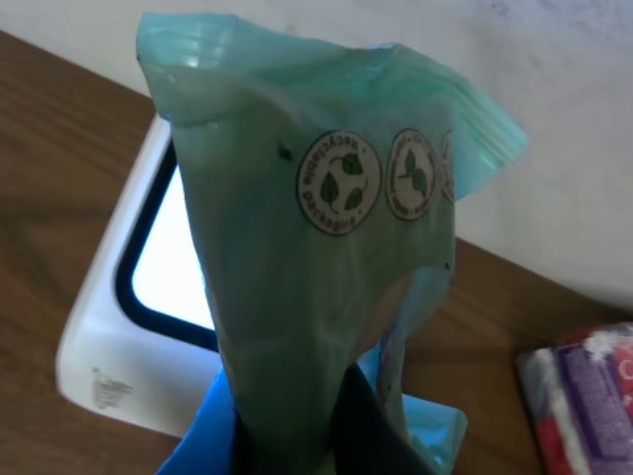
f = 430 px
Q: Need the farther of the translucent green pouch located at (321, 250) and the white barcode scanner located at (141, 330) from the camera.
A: white barcode scanner
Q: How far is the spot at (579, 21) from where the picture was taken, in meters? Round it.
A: 0.17
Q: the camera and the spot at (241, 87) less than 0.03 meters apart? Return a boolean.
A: False
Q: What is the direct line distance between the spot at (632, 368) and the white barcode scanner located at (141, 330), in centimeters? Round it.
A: 23
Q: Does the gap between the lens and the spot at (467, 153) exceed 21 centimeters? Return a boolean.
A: False
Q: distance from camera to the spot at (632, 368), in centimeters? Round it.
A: 22
